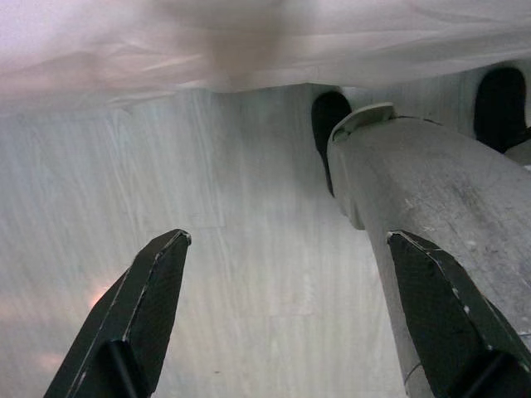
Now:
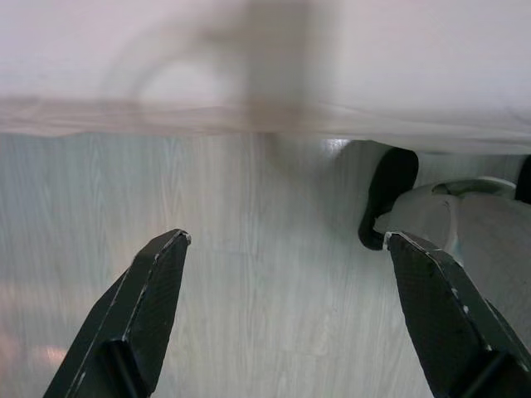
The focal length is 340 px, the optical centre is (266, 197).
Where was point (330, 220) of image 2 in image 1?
[293, 178]
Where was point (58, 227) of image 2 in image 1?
[17, 231]
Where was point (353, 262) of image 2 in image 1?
[324, 217]
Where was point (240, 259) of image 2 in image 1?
[209, 233]
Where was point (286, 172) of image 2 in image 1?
[239, 135]
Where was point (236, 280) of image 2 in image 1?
[210, 254]
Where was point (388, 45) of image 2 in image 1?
out of view
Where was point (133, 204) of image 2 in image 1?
[88, 194]
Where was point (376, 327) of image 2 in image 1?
[356, 278]
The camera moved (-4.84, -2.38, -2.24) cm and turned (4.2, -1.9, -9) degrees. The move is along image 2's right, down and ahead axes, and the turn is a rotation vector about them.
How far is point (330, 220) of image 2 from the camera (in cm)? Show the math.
In image 1: (293, 178)
Lens distortion: small
Corrected for the turn = (293, 178) rotated by (-4.2, 1.9, 9) degrees = (305, 208)
Parallax in x = 305 - 330 = -25 px
Pixels from centre = 305 - 266 = 39 px
Depth = (focal length · move right - pixels from centre · move ahead) / parallax = (340 · (-4.84) - 39 · (-2.24)) / (-25) = (-1645.6 - (-87.36)) / (-25) = -1558.24 / (-25) = 62.3 cm
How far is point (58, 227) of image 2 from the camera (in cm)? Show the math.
In image 1: (17, 231)
Lens distortion: small
Corrected for the turn = (17, 231) rotated by (-4.2, 1.9, 9) degrees = (28, 217)
Parallax in x = 28 - 58 = -30 px
Pixels from centre = 28 - 266 = -238 px
Depth = (focal length · move right - pixels from centre · move ahead) / parallax = (340 · (-4.84) - (-238) · (-2.24)) / (-30) = (-1645.6 - 533.12) / (-30) = -2178.72 / (-30) = 72.6 cm
